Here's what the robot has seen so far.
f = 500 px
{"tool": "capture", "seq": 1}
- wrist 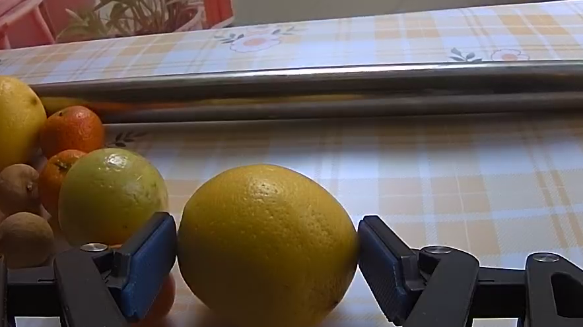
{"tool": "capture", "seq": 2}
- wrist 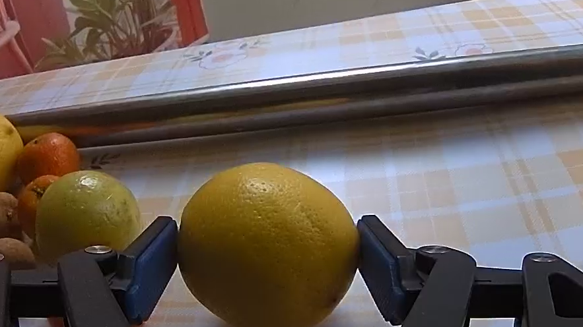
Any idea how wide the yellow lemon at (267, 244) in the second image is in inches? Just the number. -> 1.9
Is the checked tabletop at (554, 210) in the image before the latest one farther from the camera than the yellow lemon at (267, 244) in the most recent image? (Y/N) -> Y
